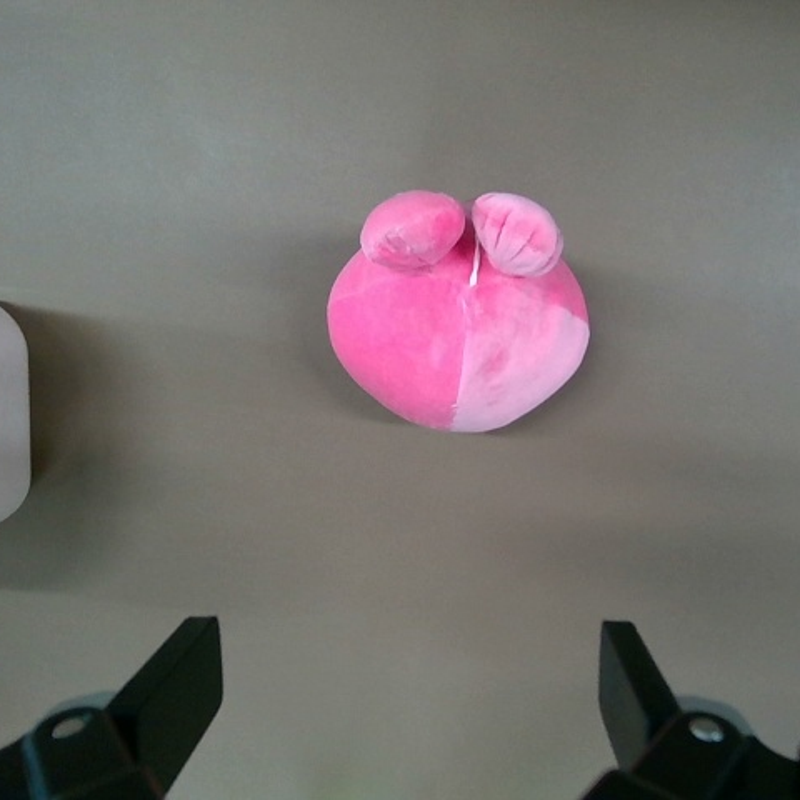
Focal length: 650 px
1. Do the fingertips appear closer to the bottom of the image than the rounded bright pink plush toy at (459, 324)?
yes
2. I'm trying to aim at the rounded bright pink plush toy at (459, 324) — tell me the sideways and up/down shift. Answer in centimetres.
right by 1.2 centimetres, up by 8.0 centimetres
